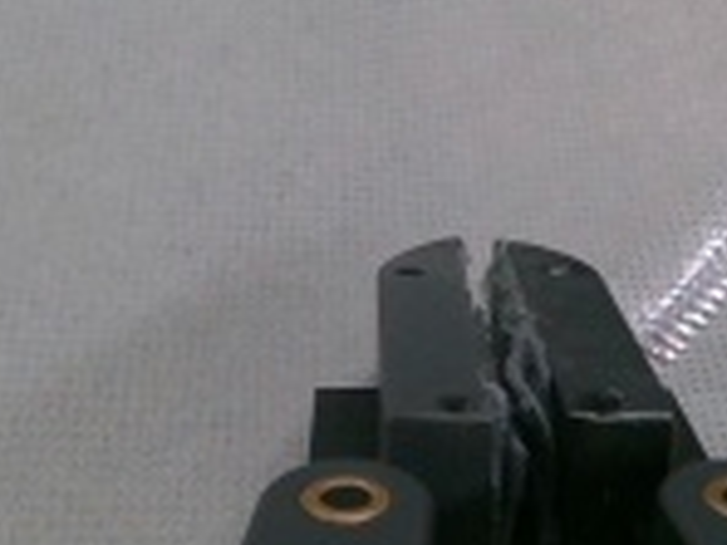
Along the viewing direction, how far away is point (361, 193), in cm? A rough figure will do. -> 16 cm.
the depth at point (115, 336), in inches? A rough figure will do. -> It's roughly 5 in from the lens.
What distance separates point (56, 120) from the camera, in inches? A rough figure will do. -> Its depth is about 6 in.
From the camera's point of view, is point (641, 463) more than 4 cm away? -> Yes
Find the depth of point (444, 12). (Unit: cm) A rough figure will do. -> The depth is 18 cm.
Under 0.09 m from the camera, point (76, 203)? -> No
